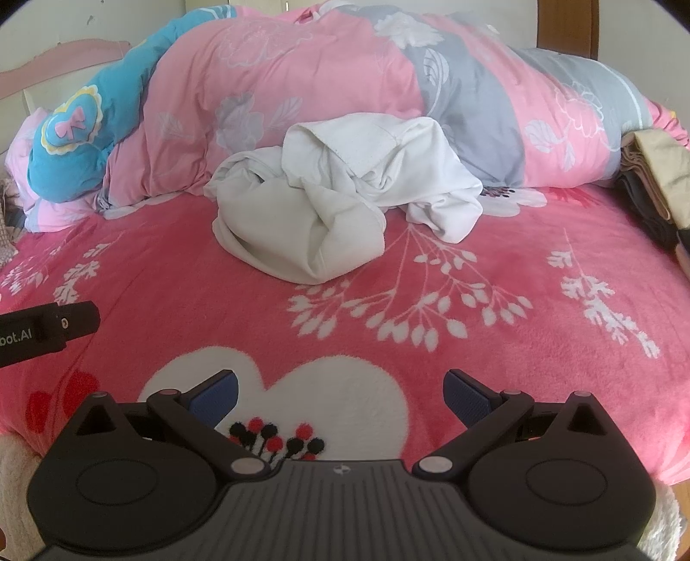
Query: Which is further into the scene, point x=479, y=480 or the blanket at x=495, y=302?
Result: the blanket at x=495, y=302
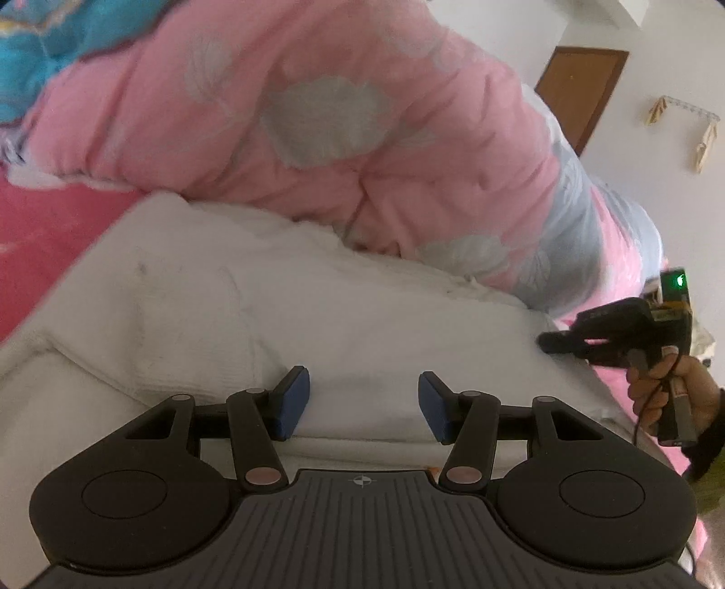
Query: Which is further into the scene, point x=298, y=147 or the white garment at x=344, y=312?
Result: point x=298, y=147
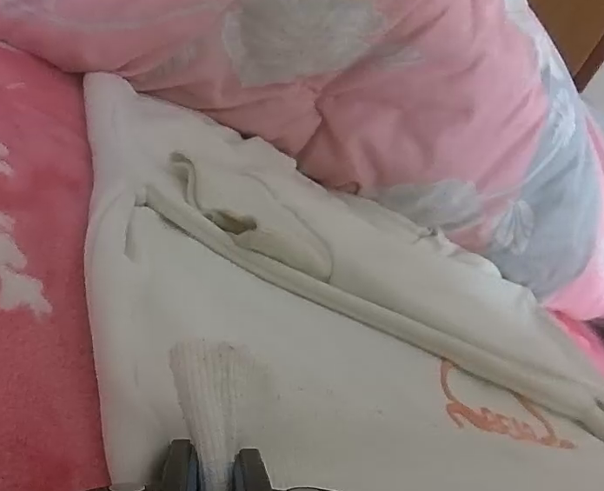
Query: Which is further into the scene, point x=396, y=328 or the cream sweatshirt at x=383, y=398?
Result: point x=396, y=328
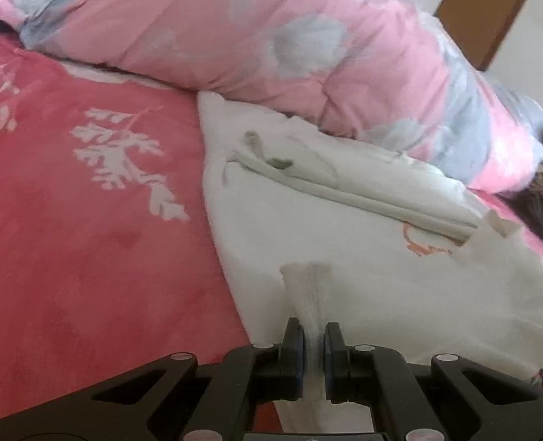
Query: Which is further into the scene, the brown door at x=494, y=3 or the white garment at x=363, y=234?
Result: the brown door
